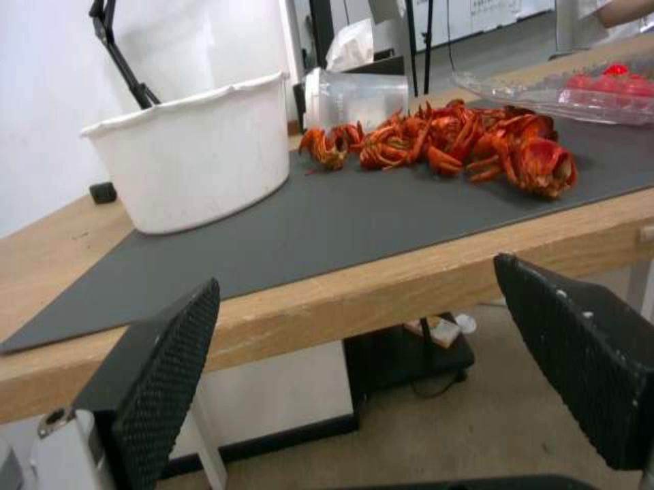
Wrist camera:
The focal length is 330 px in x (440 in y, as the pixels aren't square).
Operator: How far is point column 233, row 218 from me, looking through this camera, in centimeters?
Robot: 32.5 cm
Operator: How far into the scene is point column 255, row 165, counting from the camera, in centimeters?
Robot: 33.5 cm
Operator: Which is closer: point column 36, row 153, point column 610, row 354?
Robot: Point column 610, row 354
Operator: Say the depth of point column 281, row 400. In centimeters, please.
Robot: 104.5 cm
Operator: Of point column 68, row 435 and point column 370, row 393, which sits deeper in the scene?
Robot: Point column 370, row 393
